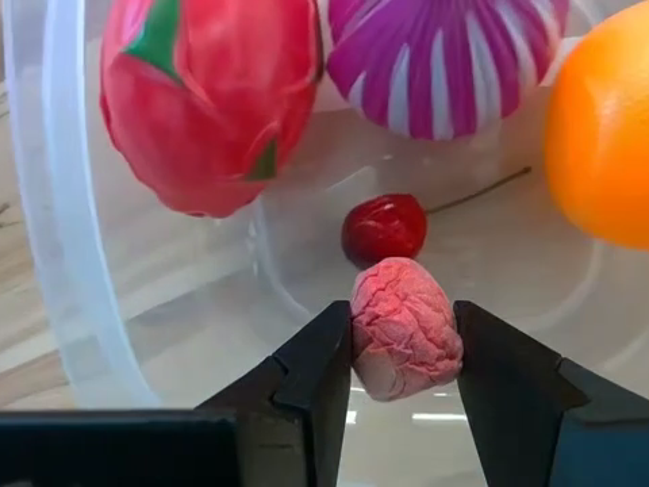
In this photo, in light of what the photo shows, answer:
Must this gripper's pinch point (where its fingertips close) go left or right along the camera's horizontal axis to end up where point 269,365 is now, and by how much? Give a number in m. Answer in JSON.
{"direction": "left", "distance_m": 0.030}

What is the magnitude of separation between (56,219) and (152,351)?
0.055 metres

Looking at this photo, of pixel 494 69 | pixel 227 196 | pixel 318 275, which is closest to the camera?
pixel 494 69

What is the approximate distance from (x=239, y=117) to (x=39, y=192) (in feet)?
0.332

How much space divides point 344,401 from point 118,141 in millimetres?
76

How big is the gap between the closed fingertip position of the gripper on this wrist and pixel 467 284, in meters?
0.033

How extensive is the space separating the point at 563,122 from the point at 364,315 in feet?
0.198

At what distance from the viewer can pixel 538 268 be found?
0.125m

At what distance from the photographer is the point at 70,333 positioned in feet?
0.539

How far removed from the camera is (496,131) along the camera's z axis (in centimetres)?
12.2

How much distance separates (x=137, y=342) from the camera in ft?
0.519

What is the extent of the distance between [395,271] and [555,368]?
4.1 cm

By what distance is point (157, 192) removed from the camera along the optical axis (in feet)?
0.362

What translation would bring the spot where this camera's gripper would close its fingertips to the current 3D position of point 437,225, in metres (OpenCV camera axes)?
(0.012, -0.025, 0.021)

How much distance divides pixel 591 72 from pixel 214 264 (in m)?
0.118

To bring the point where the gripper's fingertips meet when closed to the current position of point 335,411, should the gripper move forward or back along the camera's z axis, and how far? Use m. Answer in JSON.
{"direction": "back", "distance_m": 0.029}

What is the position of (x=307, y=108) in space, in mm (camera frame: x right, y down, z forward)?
(-4, -32, 105)

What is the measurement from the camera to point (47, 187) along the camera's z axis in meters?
0.157

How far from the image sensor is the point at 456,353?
0.299 feet

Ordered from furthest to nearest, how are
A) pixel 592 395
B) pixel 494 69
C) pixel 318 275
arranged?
1. pixel 318 275
2. pixel 494 69
3. pixel 592 395

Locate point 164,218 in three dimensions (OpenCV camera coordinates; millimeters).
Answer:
(-52, -8, 149)

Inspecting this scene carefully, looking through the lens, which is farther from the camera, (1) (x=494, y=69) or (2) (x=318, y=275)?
(2) (x=318, y=275)

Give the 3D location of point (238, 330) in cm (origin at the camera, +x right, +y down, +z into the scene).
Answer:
(-2.8, 2.9, 14.9)

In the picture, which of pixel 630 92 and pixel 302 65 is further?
pixel 302 65

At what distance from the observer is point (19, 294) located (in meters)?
0.167

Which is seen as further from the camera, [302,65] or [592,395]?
[302,65]

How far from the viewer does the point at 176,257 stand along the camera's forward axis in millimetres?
150
